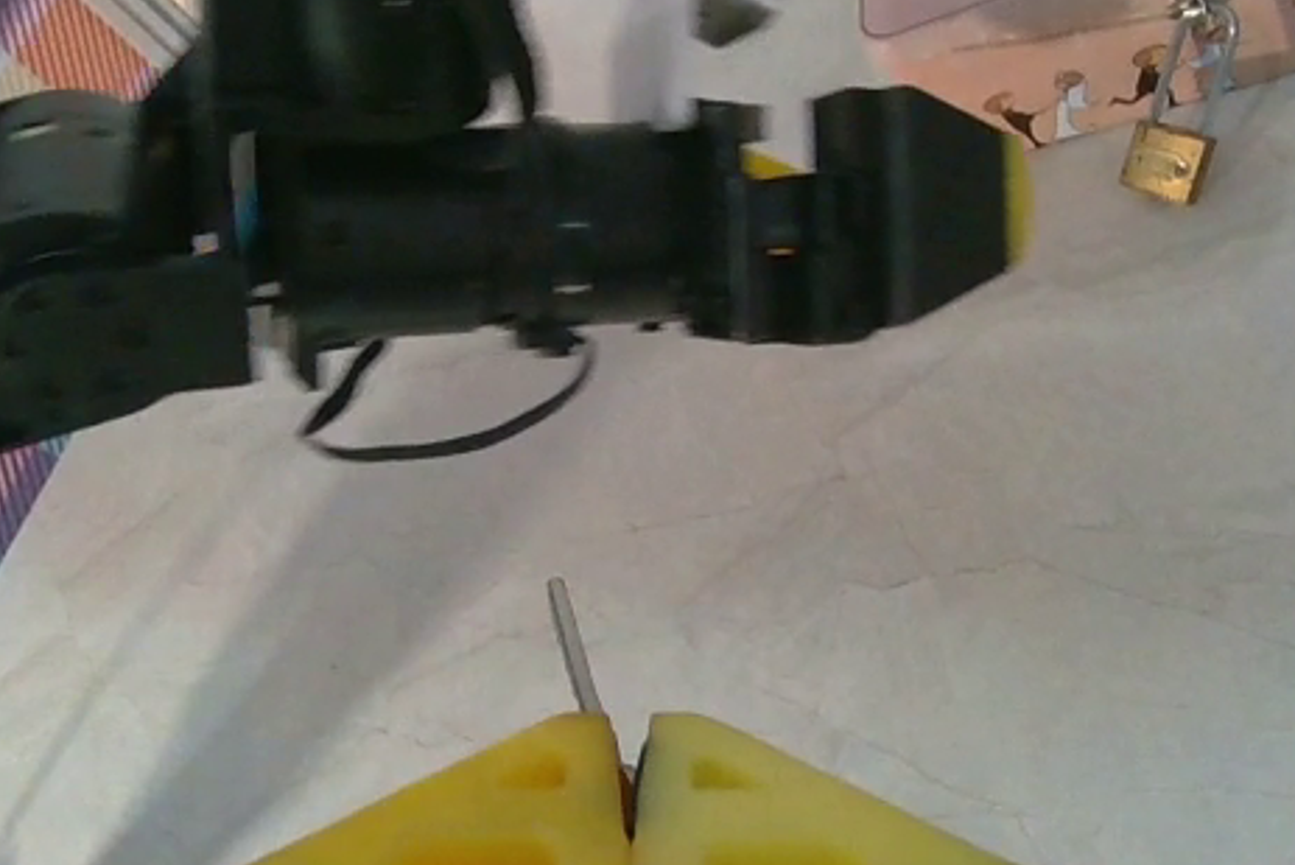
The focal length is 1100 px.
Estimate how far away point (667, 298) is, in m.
0.297
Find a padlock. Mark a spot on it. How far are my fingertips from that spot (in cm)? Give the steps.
Where the fingertips would meet: pixel (625, 776), depth ≈ 9.3 cm
Padlock: pixel (1170, 155), depth ≈ 41.8 cm
Ahead = object depth - fingertip depth = 41.8 - 9.3 = 32.5 cm
Right of the fingertips ≈ 21.4 cm
Down from the fingertips ≈ -11.4 cm
Total distance = sqrt(ahead^2 + right^2 + down^2) = sqrt(32.5^2 + 21.4^2 + (-11.4)^2) = 40.5 cm
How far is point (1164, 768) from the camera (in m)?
0.328
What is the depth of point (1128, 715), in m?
0.341
